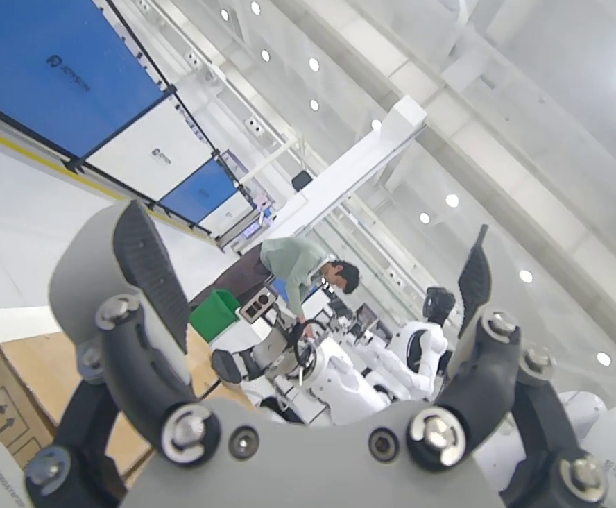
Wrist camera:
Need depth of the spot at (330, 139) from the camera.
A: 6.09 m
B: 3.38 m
A

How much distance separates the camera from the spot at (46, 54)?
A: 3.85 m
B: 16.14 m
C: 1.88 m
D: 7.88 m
C

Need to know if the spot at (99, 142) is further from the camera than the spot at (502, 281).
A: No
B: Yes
B

